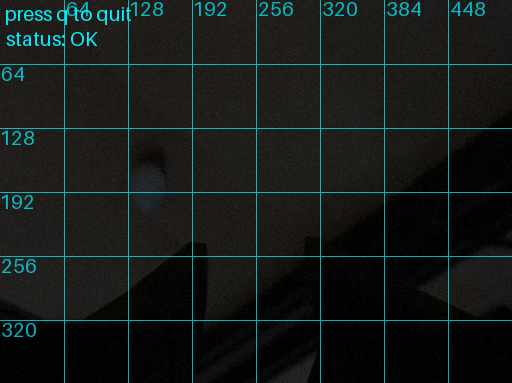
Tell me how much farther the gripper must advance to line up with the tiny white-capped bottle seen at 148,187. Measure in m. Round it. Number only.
0.07

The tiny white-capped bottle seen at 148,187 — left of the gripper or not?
yes

